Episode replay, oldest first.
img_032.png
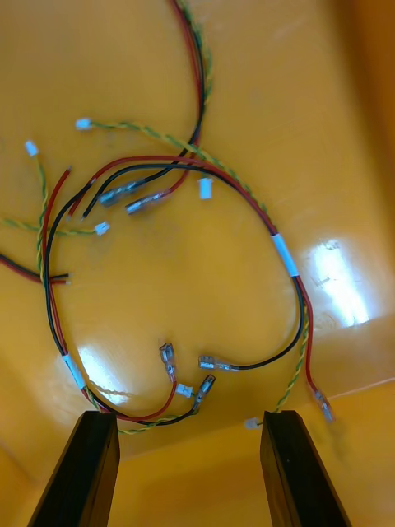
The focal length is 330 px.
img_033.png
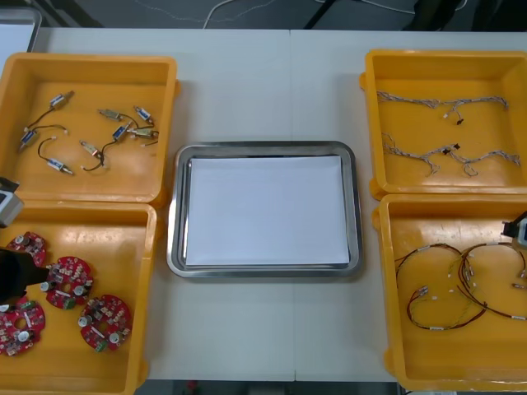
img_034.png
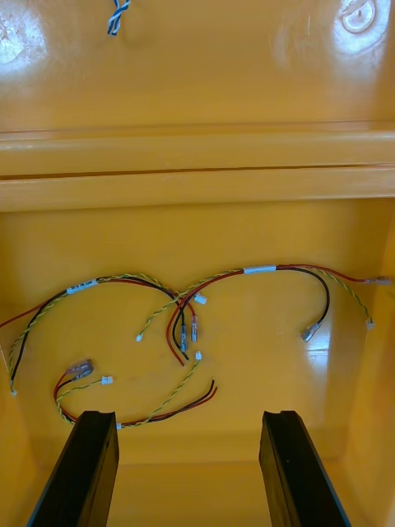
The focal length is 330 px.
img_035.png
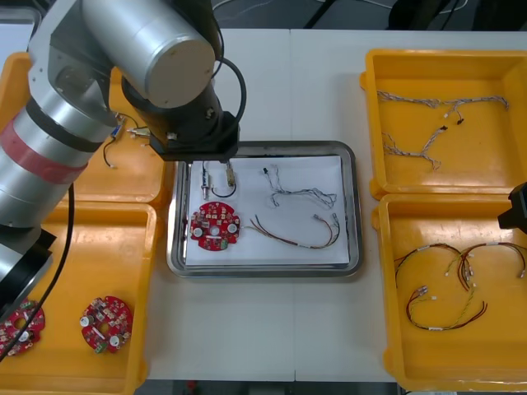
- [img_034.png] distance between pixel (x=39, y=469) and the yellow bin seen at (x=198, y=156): 338 mm
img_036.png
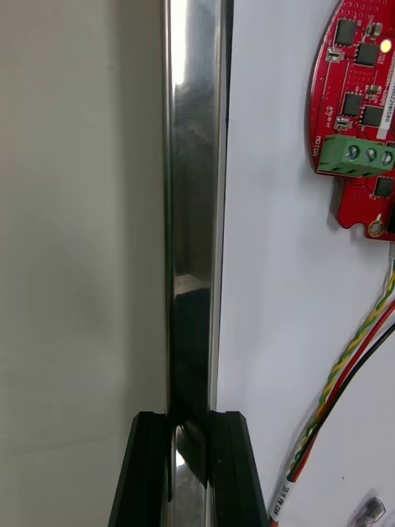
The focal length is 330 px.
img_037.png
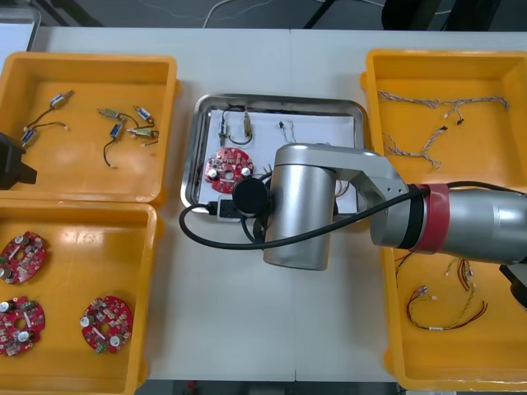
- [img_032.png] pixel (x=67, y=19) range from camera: 127 mm
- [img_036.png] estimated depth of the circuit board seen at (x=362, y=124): 115 mm
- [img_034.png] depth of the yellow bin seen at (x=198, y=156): 149 mm
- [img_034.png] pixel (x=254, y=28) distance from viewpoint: 182 mm
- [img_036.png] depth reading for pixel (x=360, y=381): 154 mm
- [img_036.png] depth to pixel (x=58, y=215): 105 mm
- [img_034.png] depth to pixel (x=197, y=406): 289 mm
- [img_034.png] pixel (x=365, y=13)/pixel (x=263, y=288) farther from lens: pixel (x=263, y=288)
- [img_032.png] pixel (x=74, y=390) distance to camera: 192 mm
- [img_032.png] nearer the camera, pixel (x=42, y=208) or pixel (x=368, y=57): pixel (x=368, y=57)
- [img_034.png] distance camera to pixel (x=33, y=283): 240 mm
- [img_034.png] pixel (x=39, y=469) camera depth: 315 mm
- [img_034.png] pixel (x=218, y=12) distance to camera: 178 mm
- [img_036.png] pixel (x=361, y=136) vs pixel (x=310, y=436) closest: pixel (x=361, y=136)
